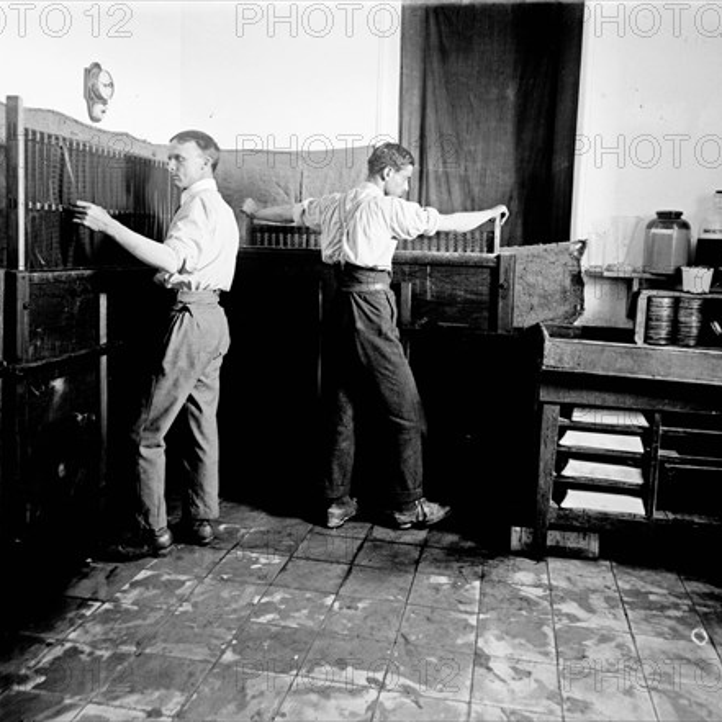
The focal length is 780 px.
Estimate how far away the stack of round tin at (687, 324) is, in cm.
376.8
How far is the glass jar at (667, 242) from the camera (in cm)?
432.0
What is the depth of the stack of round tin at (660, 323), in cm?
379.1
